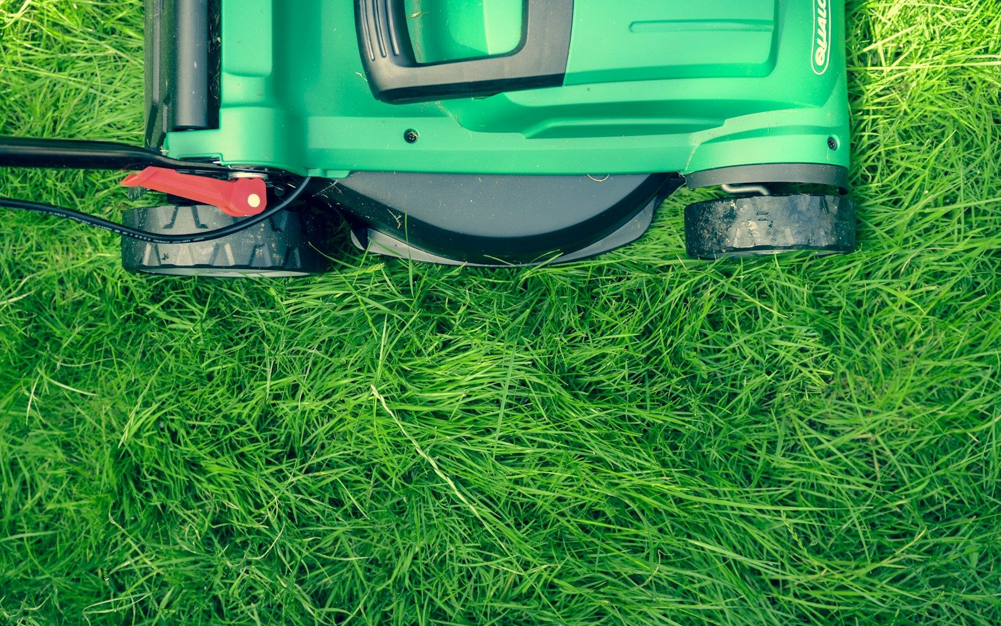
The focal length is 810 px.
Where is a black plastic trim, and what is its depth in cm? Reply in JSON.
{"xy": [500, 211], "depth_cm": 69.5}
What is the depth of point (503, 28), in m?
0.613
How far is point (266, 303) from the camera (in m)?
0.790
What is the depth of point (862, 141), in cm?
76.6
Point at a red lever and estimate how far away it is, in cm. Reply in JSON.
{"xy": [206, 190], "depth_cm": 63.8}
